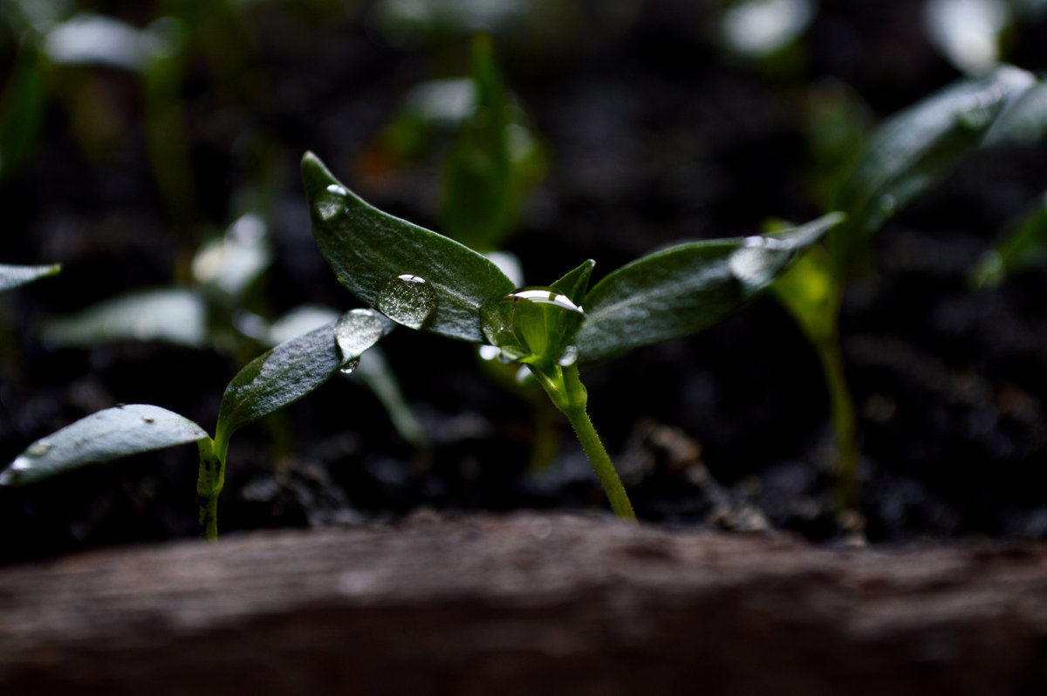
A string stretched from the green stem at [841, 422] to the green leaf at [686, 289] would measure 3.4 cm.
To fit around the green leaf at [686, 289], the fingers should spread 0.7 cm.
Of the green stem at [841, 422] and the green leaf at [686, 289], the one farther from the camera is the green stem.
